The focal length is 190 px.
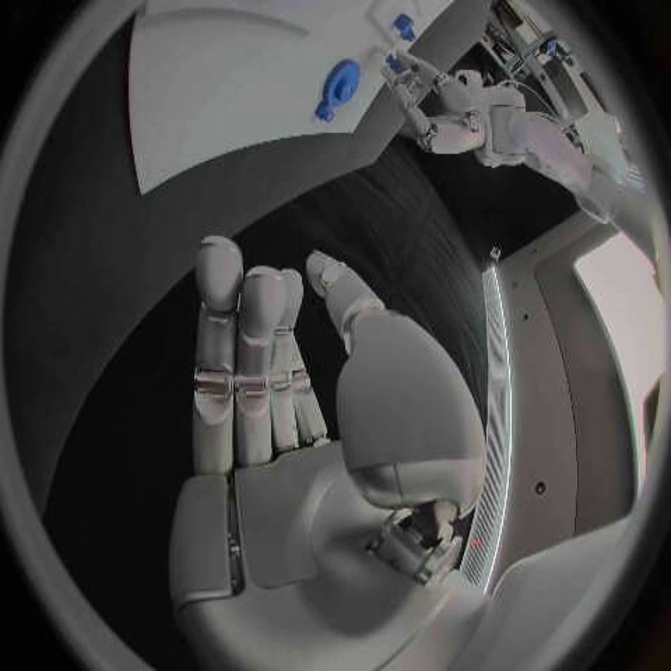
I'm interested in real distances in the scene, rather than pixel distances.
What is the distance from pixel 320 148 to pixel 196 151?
277 mm

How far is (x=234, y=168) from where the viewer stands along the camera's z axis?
0.183m

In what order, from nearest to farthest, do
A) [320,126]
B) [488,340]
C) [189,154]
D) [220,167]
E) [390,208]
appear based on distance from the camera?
[189,154] → [220,167] → [320,126] → [390,208] → [488,340]

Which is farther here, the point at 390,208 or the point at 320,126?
the point at 390,208

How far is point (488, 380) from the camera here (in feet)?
5.225

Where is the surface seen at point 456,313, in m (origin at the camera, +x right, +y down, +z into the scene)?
(1.109, -0.148, 1.442)

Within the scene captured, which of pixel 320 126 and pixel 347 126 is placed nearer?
pixel 320 126

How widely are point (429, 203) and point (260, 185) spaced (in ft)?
7.426

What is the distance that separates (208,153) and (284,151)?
0.151 meters

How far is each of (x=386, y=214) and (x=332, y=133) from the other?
1.041 meters

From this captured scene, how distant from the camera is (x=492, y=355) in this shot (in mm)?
1698

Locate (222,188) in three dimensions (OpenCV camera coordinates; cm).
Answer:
(-14.1, -15.3, 19.2)

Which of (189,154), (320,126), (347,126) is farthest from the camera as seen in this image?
(347,126)

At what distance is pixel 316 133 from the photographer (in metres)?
0.242

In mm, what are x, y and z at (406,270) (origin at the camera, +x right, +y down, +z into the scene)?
(485, -332, 1130)

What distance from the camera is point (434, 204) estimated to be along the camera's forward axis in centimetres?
189.3

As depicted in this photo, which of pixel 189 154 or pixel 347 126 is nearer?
pixel 189 154

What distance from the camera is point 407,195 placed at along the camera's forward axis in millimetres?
1505

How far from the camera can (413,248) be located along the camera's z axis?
126.8 centimetres

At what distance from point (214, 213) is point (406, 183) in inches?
77.30

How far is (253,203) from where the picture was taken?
0.280m

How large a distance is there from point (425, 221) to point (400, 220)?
513mm

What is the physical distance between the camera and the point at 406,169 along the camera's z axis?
5.657 feet
